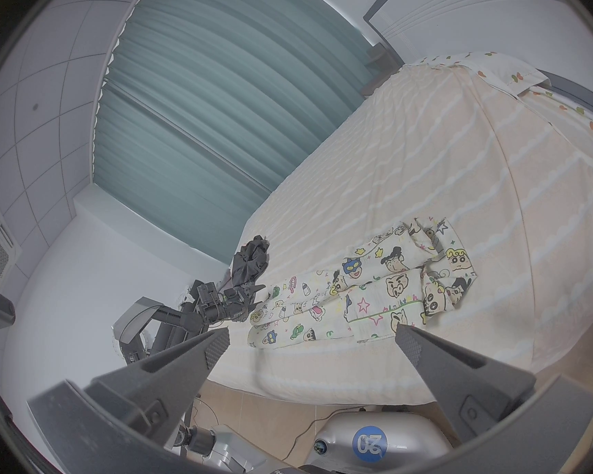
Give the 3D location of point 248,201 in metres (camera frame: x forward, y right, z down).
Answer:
(2.079, -0.578, -0.427)

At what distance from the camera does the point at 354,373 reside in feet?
0.83

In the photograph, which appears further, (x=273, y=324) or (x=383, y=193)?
(x=273, y=324)

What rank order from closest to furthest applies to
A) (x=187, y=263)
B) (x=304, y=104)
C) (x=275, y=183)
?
1. (x=304, y=104)
2. (x=275, y=183)
3. (x=187, y=263)

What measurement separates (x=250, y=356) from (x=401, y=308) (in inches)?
21.02

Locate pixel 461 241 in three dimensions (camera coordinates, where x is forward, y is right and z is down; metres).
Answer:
(0.218, 0.265, 0.005)

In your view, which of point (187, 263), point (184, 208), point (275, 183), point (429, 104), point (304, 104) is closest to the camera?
point (429, 104)

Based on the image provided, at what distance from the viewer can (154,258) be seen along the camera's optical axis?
2.23m

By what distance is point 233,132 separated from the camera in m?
1.54

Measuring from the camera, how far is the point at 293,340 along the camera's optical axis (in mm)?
404

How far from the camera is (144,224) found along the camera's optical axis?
227.9cm

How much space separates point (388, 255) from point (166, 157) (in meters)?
2.35

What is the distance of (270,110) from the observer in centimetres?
140.1

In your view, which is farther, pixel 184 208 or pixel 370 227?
pixel 184 208

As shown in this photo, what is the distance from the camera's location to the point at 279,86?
1.25 metres

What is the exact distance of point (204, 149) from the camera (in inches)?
64.47

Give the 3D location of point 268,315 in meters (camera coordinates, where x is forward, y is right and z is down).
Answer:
(0.522, -0.089, 0.245)

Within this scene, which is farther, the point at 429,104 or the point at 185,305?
the point at 185,305

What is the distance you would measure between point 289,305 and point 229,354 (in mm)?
443

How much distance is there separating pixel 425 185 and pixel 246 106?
5.488 feet

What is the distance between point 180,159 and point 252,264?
174.8 centimetres

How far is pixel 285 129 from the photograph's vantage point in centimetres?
152.3

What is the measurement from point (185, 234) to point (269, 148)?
6.191 feet
